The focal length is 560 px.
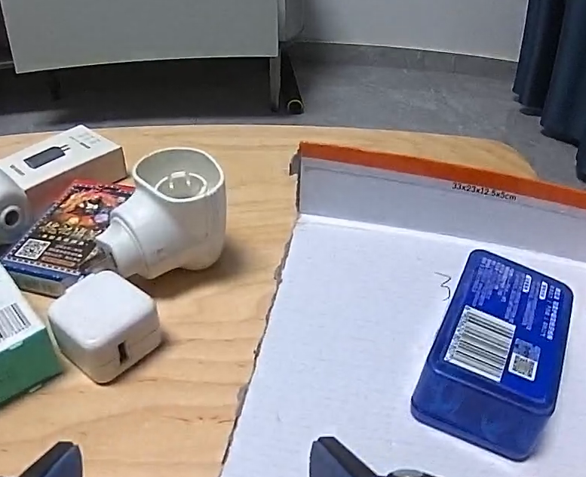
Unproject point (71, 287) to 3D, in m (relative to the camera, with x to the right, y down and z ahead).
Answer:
(-0.102, 0.022, 0.245)

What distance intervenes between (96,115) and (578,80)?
4.019 feet

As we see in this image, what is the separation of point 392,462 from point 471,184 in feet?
0.55

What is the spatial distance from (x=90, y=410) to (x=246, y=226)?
0.15 metres

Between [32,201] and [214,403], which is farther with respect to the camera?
[32,201]

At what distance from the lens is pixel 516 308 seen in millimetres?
236

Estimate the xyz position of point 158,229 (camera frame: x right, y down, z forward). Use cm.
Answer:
(-6.4, -0.5, 26.1)

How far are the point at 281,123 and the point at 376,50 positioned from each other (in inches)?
20.46

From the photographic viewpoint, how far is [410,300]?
285mm

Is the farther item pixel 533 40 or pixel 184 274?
pixel 533 40

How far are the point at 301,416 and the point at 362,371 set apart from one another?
0.04 m

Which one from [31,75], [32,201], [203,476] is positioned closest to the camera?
[203,476]

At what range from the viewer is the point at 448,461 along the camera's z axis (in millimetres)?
212

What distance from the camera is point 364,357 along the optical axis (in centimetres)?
25.3

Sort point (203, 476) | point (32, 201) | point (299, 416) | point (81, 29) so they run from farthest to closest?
1. point (81, 29)
2. point (32, 201)
3. point (299, 416)
4. point (203, 476)

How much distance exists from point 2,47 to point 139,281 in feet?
4.20

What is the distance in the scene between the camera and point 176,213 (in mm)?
260

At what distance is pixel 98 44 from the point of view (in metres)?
1.13

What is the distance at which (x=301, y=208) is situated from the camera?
339 mm

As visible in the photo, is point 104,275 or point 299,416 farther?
point 104,275

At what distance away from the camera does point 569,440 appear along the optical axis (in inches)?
8.69

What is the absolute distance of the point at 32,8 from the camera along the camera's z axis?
1055mm

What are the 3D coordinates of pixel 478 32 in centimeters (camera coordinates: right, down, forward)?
(58.3, -63.9, 158.4)
